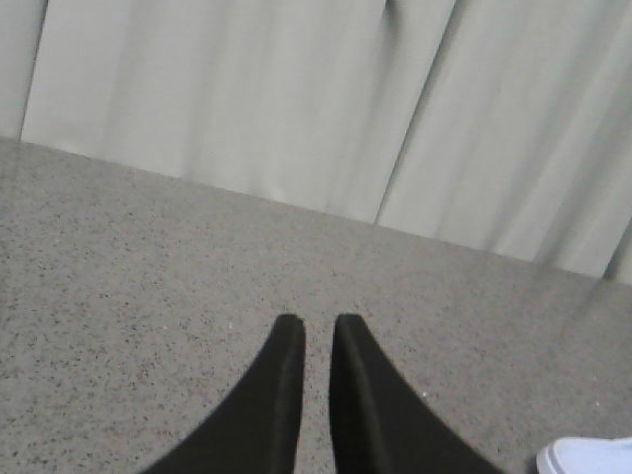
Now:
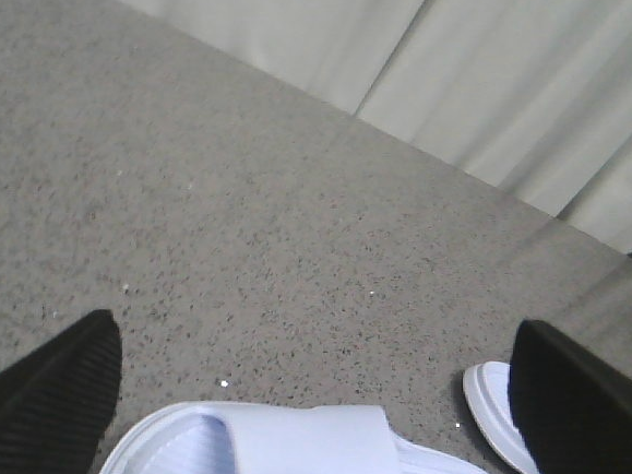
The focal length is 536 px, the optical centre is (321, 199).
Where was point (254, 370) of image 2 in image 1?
out of view
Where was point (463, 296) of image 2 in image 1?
[520, 380]
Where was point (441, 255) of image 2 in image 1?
[489, 341]
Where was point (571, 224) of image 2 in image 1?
[620, 281]
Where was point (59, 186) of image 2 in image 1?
[113, 351]
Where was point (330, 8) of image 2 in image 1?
[330, 134]
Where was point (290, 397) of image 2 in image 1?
out of view
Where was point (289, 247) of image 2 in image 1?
hidden
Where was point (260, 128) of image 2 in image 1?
[287, 255]
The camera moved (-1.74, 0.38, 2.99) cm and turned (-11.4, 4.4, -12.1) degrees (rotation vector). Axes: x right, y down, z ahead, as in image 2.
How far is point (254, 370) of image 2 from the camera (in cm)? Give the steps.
Same point in image 1: out of view, so can't triangulate
Depth by eye ≈ 31.3 cm
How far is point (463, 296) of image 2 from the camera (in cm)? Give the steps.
Same point in image 1: (520, 380)
Lens distortion: small
Corrected for the turn = (520, 380) rotated by (11.4, -4.4, 12.1) degrees = (438, 296)
Disparity in x = 438 − 463 = -25 px
Pixels from centre = 438 − 321 = 117 px
Depth = (focal length × move right − pixels from centre × move ahead) ÷ disparity = (536 × (-1.74) − 117 × 2.99) ÷ (-25) = (-932.64 − 349.83) ÷ (-25) = -1282.47 ÷ (-25) = 51.3 cm
